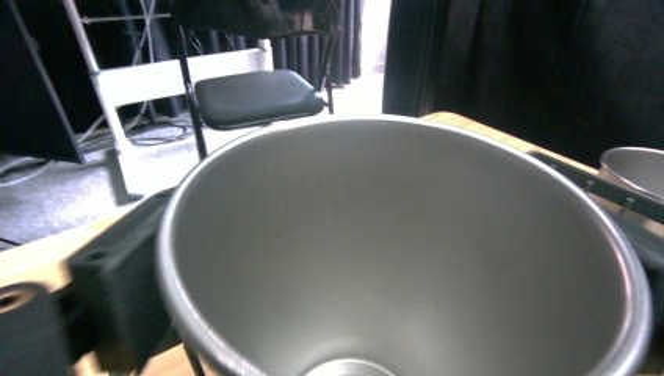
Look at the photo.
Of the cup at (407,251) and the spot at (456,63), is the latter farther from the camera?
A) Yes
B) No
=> A) Yes
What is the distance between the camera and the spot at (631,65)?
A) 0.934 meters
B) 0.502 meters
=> A) 0.934 meters
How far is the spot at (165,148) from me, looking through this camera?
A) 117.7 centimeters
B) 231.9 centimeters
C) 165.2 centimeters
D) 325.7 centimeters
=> C) 165.2 centimeters
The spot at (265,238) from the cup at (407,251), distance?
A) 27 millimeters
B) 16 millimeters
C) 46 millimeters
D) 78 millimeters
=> C) 46 millimeters
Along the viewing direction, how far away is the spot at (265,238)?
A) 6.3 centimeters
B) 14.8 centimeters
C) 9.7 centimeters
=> C) 9.7 centimeters
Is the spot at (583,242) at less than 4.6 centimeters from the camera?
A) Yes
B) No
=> B) No
